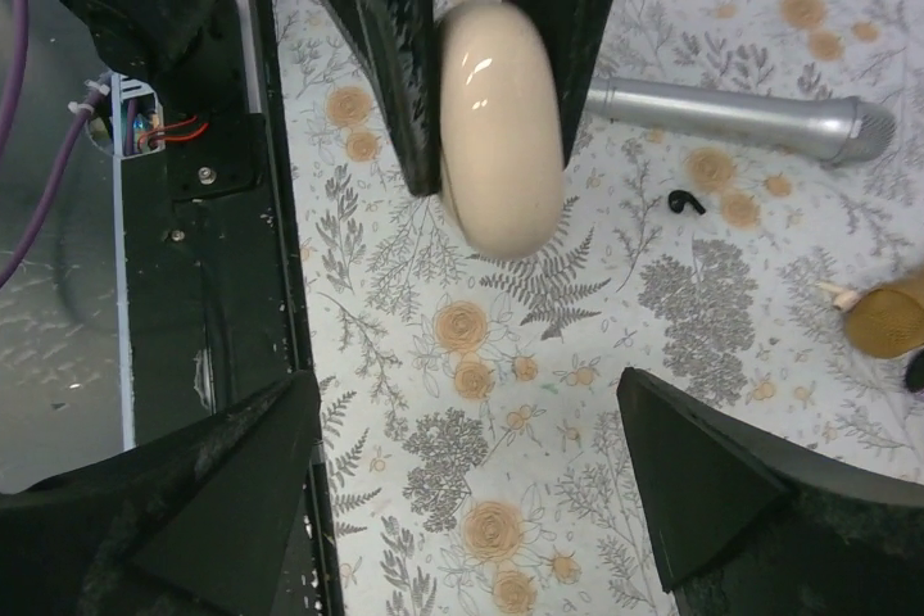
Of the silver microphone at pixel x=838, y=128 and the tiny black earbud at pixel x=679, y=198, the fingertips are closer to the tiny black earbud.
